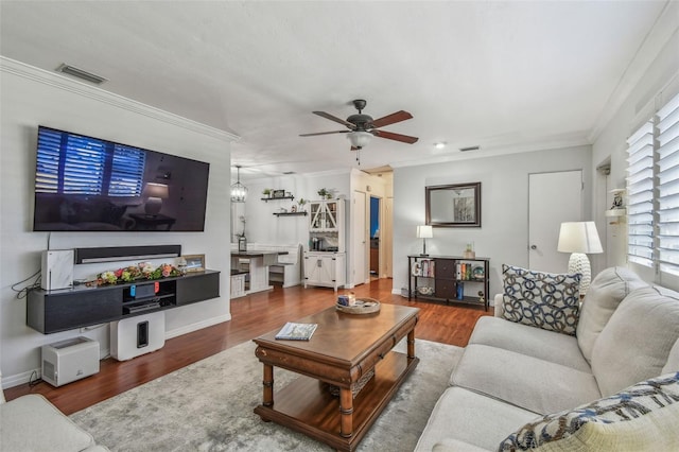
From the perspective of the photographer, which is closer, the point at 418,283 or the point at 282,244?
the point at 418,283

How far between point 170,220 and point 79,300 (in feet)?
3.77

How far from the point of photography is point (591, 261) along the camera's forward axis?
4250mm

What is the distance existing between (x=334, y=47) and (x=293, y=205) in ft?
17.0

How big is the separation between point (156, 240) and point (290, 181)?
4.24 m

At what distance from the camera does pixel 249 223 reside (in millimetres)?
7867

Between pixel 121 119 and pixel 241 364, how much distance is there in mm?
2669

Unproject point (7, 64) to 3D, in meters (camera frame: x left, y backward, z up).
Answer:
(2.54, -2.35, 1.24)

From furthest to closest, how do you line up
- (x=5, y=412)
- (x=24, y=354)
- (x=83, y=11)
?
(x=24, y=354), (x=83, y=11), (x=5, y=412)

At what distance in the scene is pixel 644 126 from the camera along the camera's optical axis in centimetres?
223

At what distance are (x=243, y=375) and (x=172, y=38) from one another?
2.60 metres

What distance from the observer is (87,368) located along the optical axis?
8.32 ft

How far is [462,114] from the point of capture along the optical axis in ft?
11.3

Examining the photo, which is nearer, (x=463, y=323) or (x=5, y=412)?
(x=5, y=412)

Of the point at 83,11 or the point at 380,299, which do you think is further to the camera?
the point at 380,299

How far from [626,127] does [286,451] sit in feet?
12.4

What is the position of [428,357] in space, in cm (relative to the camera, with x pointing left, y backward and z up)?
(-84, -292, -124)

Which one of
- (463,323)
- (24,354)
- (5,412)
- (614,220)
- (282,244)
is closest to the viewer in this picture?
(5,412)

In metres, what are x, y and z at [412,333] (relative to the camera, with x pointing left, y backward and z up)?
(-0.63, -2.64, -0.93)

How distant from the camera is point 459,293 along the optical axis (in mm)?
5004

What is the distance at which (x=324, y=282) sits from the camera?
21.2ft

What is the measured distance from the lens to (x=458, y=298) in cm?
497

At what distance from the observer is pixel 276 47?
2197mm
